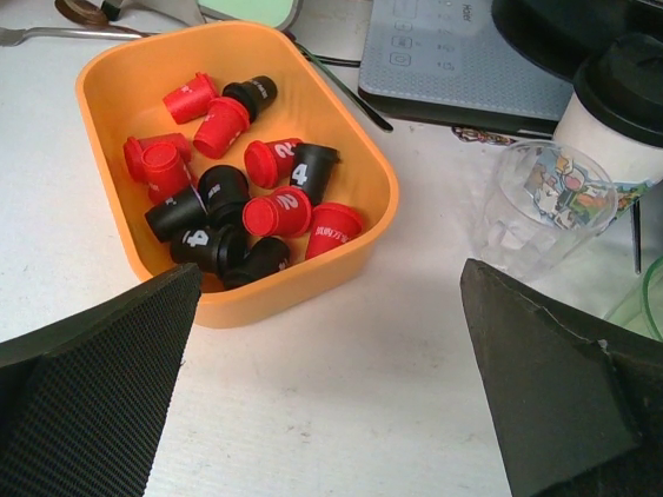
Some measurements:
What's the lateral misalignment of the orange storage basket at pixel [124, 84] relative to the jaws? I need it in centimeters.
Around 16 cm to the left.
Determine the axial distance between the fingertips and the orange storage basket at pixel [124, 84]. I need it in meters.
Close to 0.24 m.
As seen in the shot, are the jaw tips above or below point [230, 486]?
In the shot, the jaw tips are above point [230, 486].
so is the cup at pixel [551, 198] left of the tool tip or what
No.
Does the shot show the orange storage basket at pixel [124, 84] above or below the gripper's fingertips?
The orange storage basket at pixel [124, 84] appears above the gripper's fingertips in the shot.
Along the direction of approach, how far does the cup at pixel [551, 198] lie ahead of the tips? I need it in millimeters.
About 138 mm.
